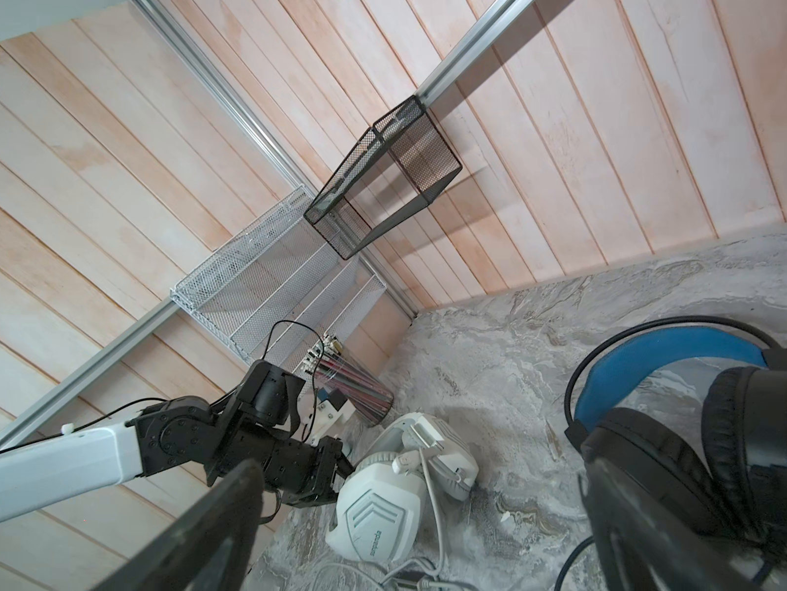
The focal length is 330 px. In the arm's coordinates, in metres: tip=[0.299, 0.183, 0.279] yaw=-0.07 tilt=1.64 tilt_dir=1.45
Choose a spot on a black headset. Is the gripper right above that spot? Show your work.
Black headset: at (778, 489)
Spot straight below the gripper: below the image
Gap right in the image ≈ 0.103 m
Gap up in the image ≈ 0.058 m
Image right, in the arm's axes = (cos(yaw), sin(yaw)) = (cos(-0.07), sin(-0.07)) = (0.998, -0.070)
Image up, in the arm's axes = (-sin(yaw), cos(yaw)) = (0.070, 0.998)
Move = gap right × image right + gap up × image up = 0.103 × (0.998, -0.070) + 0.058 × (0.070, 0.998) = (0.107, 0.051) m
New position = tip + move = (0.299, 0.183) + (0.107, 0.051) = (0.406, 0.234) m
Distance to move = √(0.107² + 0.051²) = 0.119 m
Lined up (within 0.02 m)? 0.119 ≥ 0.02, so no
